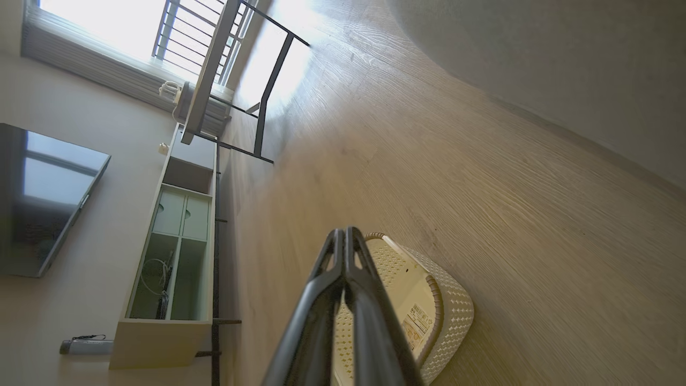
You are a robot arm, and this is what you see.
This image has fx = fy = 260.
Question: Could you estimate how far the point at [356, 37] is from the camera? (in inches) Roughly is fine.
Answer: 52

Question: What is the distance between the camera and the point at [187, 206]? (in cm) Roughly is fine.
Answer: 163

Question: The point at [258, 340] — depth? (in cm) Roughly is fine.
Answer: 112

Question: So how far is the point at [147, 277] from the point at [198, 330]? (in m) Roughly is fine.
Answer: 0.41

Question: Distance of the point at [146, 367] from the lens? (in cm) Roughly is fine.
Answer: 121

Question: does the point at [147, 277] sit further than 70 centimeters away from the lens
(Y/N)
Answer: Y

